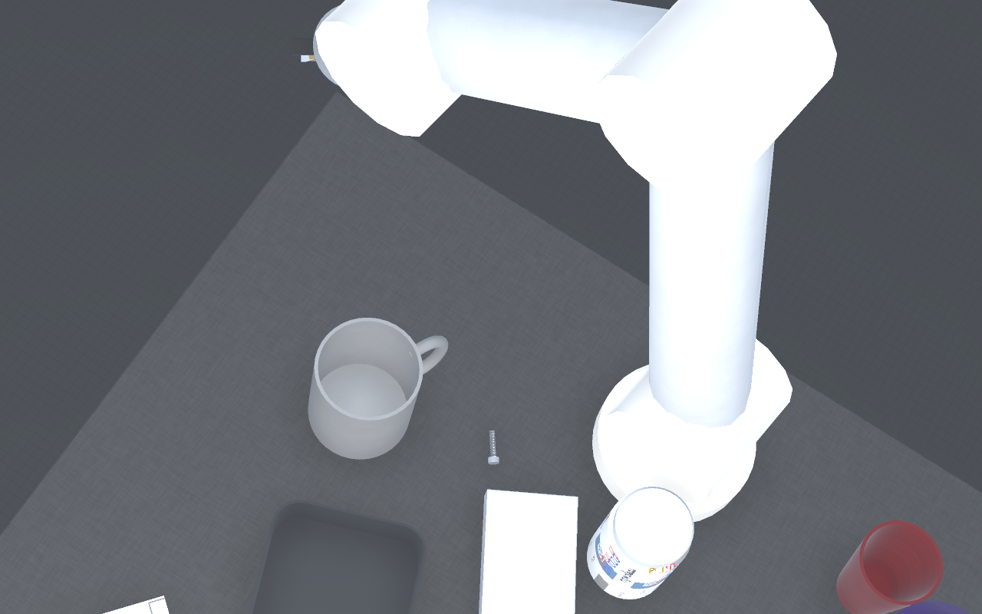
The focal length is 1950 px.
how far apart point (897, 129) and the cup @ (891, 569)
I need it in metres. Around 1.24 metres.
What distance is the bolt @ (492, 450) from the camera at in metres? Around 1.68 metres.
I'd like the distance from the camera to the cup @ (891, 569). I need it in metres. Around 1.67 metres.
